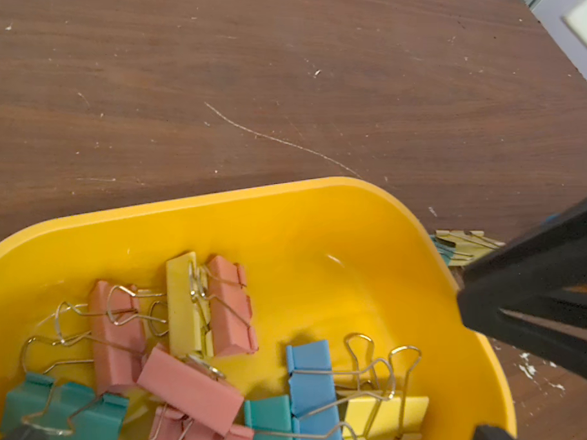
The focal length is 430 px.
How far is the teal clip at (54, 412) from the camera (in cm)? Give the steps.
True size ≈ 5.2 cm
Opposite edges: (6, 398), (120, 431)
Apparent size = √((120 − 6)² + (431 − 398)²) = 119 px
Depth = focal length × true size / apparent size = 430 × 5.2 / 119 = 18.8 cm
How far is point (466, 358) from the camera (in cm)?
23.8
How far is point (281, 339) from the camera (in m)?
0.268
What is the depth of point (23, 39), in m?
0.324
